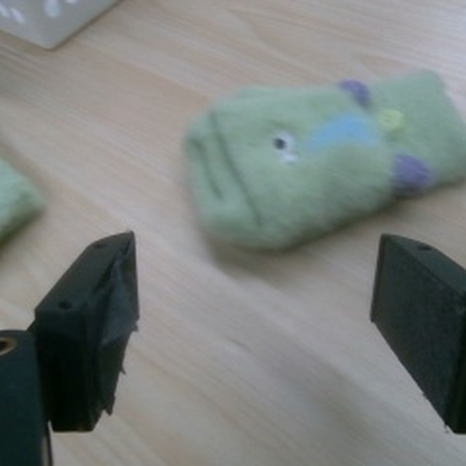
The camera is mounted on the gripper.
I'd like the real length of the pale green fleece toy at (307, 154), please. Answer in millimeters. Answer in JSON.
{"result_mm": 111}
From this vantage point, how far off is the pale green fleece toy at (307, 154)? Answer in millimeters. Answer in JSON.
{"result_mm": 157}
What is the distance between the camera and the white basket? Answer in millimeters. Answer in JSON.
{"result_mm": 237}
